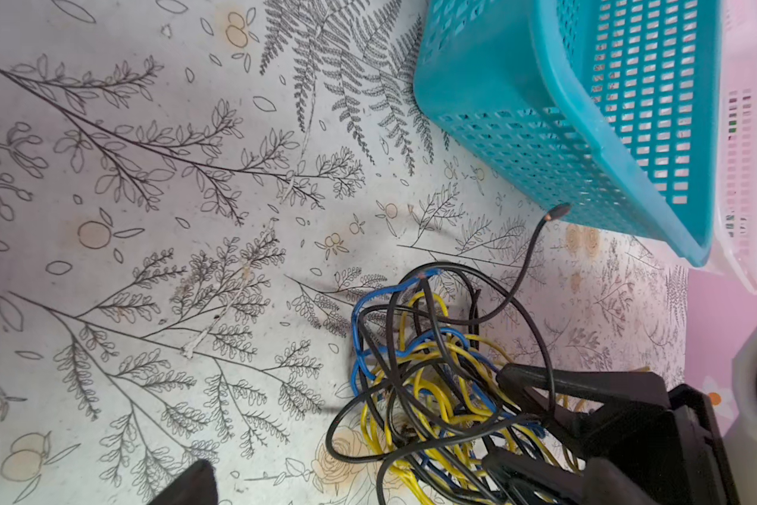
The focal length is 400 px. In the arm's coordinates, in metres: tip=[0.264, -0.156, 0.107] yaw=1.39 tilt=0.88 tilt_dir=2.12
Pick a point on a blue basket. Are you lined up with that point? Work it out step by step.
Blue basket: at (568, 69)
Going straight down, the gripper lands at: (237, 398)
Error right in the image ≈ 0.072 m
Error up in the image ≈ 0.115 m
Image right, in the arm's axes = (cos(yaw), sin(yaw)) = (cos(1.39), sin(1.39)) = (0.180, 0.984)
Image up, in the arm's axes = (-sin(yaw), cos(yaw)) = (-0.984, 0.180)
Move = error right × image right + error up × image up = 0.072 × (0.180, 0.984) + 0.115 × (-0.984, 0.180) = (-0.100, 0.092) m
Goal = tip + move = (0.264, -0.156) + (-0.100, 0.092) = (0.164, -0.064) m
Length of the move = √((-0.100)² + 0.092²) = 0.136 m
Lined up (within 0.02 m)? 0.136 ≥ 0.02, so no
